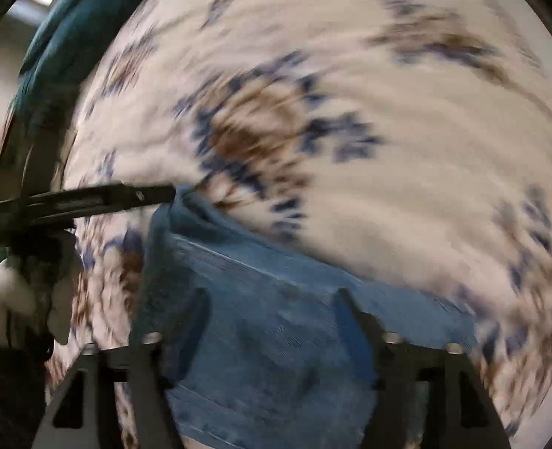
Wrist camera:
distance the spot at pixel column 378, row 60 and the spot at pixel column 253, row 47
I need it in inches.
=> 6.2
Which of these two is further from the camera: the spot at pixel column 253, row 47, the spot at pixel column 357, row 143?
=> spot at pixel column 253, row 47
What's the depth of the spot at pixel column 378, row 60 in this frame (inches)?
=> 7.1
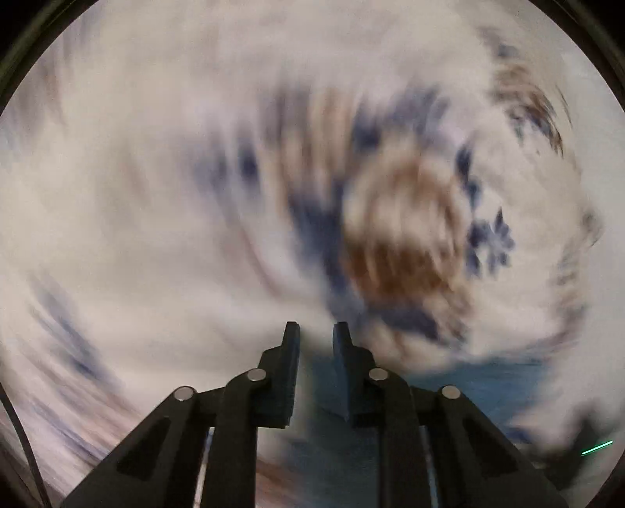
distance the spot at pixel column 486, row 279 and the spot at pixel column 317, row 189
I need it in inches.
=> 6.4
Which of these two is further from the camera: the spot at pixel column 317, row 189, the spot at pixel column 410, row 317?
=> spot at pixel column 410, row 317
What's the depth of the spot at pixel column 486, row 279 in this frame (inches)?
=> 6.5
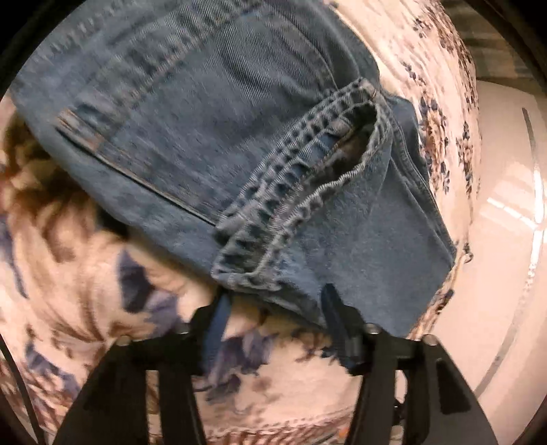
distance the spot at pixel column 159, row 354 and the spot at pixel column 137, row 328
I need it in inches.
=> 1.9
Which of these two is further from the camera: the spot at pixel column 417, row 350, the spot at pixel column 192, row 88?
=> spot at pixel column 192, row 88
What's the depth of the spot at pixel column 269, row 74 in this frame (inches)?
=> 4.2
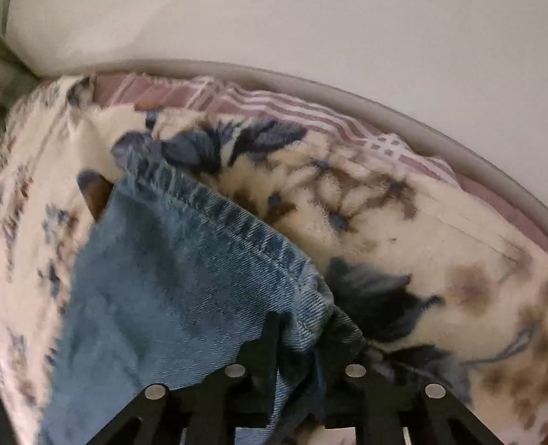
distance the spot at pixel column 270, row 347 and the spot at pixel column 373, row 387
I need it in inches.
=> 1.5
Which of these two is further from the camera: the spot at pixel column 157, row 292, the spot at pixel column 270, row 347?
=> spot at pixel column 157, row 292
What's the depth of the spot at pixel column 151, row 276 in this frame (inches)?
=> 5.3
